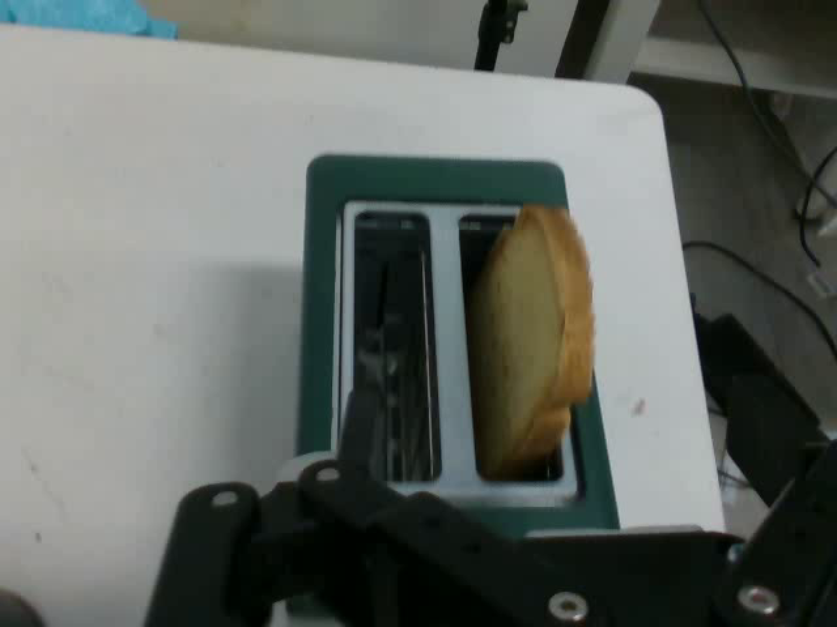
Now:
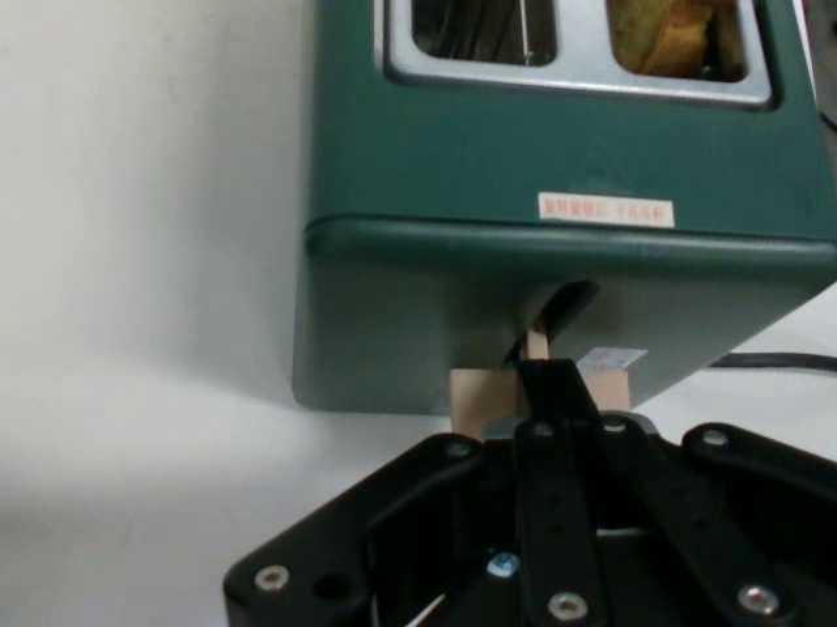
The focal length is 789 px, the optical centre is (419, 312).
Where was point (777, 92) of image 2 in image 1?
[582, 485]
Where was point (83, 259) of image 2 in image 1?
[140, 543]
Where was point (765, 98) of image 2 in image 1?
[573, 492]
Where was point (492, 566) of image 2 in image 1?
out of view
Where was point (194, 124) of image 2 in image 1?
[223, 428]
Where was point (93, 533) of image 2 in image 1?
out of view
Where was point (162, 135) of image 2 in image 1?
[200, 438]
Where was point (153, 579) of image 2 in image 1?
out of view
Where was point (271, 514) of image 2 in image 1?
out of view
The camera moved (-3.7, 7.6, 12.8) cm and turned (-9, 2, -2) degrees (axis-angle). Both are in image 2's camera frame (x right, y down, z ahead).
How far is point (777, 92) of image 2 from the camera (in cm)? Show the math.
In image 1: (582, 485)
Lens distortion: small
Corrected for the turn = (582, 485) rotated by (9, -2, 2) degrees = (546, 363)
Shift in y = 363 - 92 = 271 px
Pixels from centre = 363 - 312 = 51 px
Depth = (focal length * move down - pixels from centre * move ahead) / shift = (789 * 7.6 - 51 * 12.8) / 271 = (5996.4 - 652.8) / 271 = 5343.6 / 271 = 19.7 cm
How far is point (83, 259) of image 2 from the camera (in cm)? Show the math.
In image 1: (140, 543)
Lens distortion: small
Corrected for the turn = (140, 543) rotated by (9, -2, 2) degrees = (112, 405)
Shift in y = 405 - 259 = 146 px
Pixels from centre = 405 - 312 = 93 px
Depth = (focal length * move down - pixels from centre * move ahead) / shift = (789 * 7.6 - 93 * 12.8) / 146 = (5996.4 - 1190.4) / 146 = 4806 / 146 = 32.9 cm
